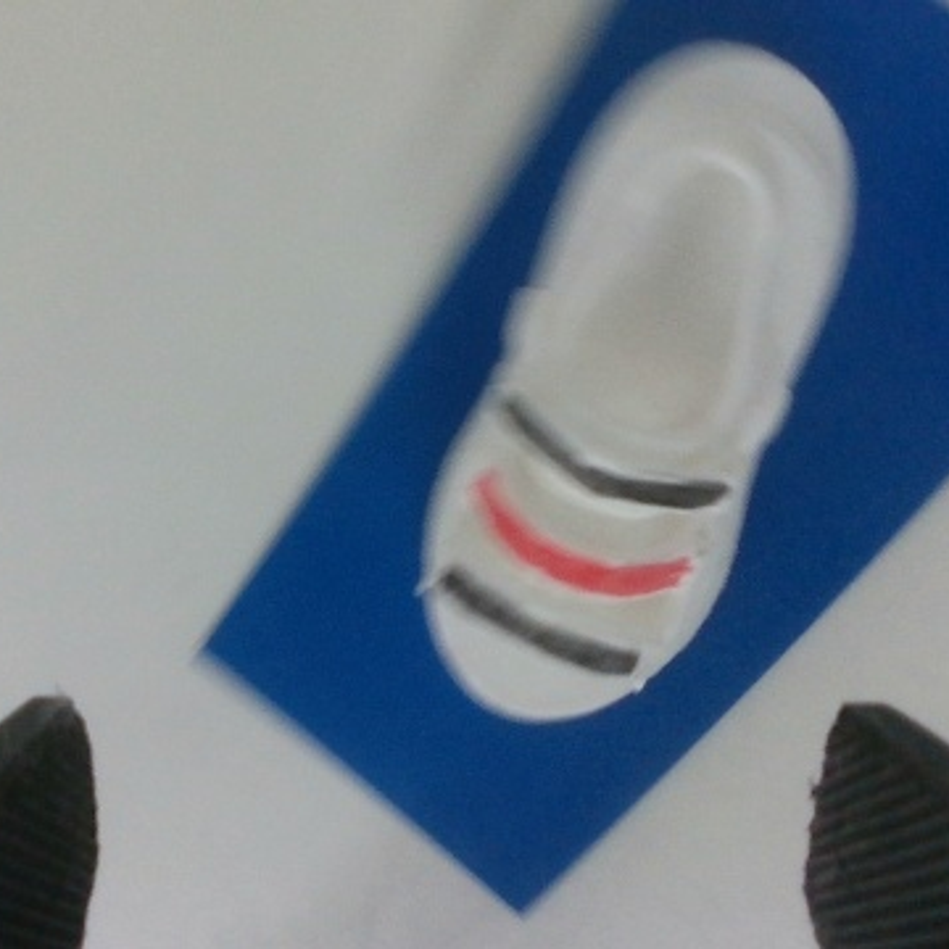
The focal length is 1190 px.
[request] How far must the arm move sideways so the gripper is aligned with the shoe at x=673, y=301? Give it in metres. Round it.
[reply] 0.05 m right
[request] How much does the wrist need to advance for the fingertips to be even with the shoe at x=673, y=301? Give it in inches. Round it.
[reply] 5 in
